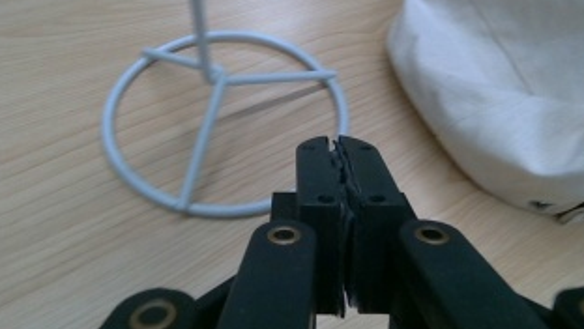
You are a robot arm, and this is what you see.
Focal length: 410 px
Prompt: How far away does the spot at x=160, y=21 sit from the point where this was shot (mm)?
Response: The distance from the camera to the spot at x=160, y=21 is 273 millimeters.

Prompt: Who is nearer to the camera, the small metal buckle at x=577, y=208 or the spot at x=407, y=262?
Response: Of the small metal buckle at x=577, y=208 and the spot at x=407, y=262, the lower depth value goes to the spot at x=407, y=262.

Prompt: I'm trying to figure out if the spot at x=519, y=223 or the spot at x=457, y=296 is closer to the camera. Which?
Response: In the depth comparison of the spot at x=519, y=223 and the spot at x=457, y=296, the closer one is the spot at x=457, y=296.

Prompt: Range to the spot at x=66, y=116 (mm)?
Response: The distance from the camera to the spot at x=66, y=116 comes out to 220 millimeters.

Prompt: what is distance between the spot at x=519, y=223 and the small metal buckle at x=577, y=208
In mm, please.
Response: The distance of the spot at x=519, y=223 from the small metal buckle at x=577, y=208 is about 27 millimeters.

